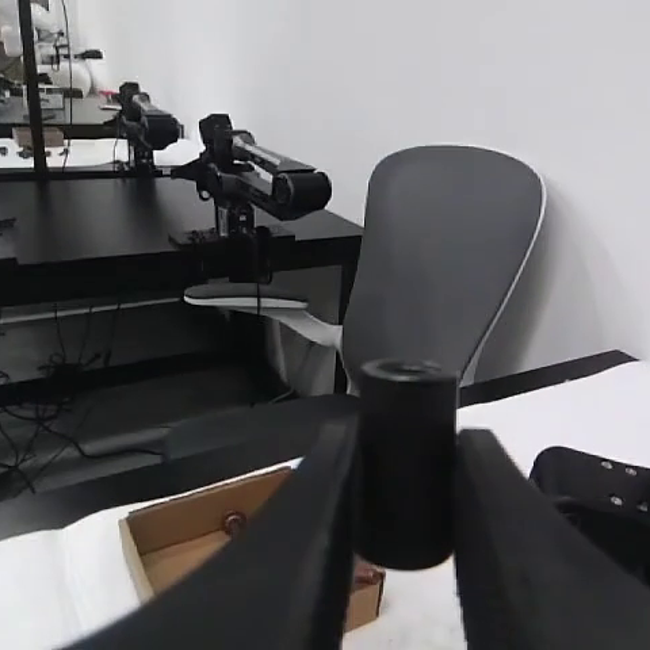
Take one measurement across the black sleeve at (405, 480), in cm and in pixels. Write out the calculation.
Physical size ≈ 3.4 cm
Endpoints: (405, 569), (407, 360)
Size in pixels = √((407 − 405)² + (569 − 360)²) = 209 px
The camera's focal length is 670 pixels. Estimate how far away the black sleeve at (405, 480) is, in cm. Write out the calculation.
Depth = focal length × physical size / size in pixels = 670 × 3.4 / 209 = 10.9 cm
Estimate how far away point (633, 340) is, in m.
1.005
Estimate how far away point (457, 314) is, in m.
1.121
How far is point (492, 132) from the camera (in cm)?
117.1
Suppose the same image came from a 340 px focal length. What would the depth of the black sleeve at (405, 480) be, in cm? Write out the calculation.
Depth = focal length × physical size / size in pixels = 340 × 3.4 / 209 = 5.5 cm
